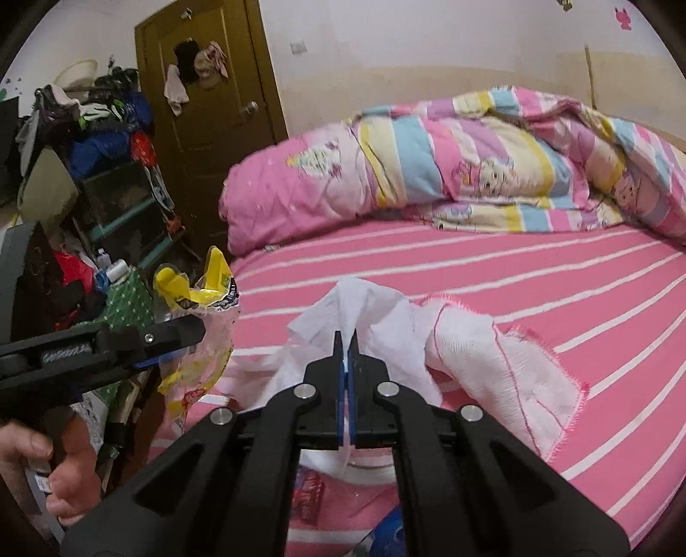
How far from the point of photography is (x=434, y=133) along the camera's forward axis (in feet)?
1.559

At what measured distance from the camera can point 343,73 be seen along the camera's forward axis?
120.6cm

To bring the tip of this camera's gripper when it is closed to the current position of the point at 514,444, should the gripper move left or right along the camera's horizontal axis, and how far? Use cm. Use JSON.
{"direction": "right", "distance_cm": 4.5}

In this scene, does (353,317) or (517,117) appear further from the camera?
(517,117)

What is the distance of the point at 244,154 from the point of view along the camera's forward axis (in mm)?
1389

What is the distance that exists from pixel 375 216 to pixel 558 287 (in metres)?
0.387

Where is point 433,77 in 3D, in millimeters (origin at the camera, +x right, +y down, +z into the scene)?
(542, -1205, 1208)

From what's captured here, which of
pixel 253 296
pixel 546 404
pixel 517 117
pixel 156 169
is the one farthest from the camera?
pixel 156 169

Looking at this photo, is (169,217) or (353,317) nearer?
(353,317)

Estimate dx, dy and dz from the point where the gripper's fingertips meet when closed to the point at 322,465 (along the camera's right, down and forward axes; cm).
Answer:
(-1.5, 8.4, 0.8)

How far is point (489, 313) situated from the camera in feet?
0.919

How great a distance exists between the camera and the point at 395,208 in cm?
53.5

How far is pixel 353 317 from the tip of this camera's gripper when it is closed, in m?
0.016

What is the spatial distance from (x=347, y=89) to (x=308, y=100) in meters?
0.239

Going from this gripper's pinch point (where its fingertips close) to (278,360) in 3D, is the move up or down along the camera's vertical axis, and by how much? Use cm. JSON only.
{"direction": "down", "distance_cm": 5.3}

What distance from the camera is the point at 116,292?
73.3 cm

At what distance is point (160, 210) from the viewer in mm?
1313

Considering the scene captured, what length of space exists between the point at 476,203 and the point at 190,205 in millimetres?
1724

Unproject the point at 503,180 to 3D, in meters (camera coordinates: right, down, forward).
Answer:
(0.309, -0.185, 0.422)

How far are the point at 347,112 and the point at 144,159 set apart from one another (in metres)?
1.271

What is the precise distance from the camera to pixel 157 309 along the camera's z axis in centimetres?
13.5

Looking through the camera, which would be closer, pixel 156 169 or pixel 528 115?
pixel 528 115

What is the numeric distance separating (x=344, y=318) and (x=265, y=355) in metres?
0.191

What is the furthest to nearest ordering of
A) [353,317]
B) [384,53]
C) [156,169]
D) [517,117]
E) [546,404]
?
[156,169] > [384,53] > [517,117] > [546,404] > [353,317]

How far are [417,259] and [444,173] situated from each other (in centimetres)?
19.1

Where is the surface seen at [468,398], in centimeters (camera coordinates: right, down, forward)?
(11.4, 11.2, 20.4)

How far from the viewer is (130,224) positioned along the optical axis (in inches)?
41.81
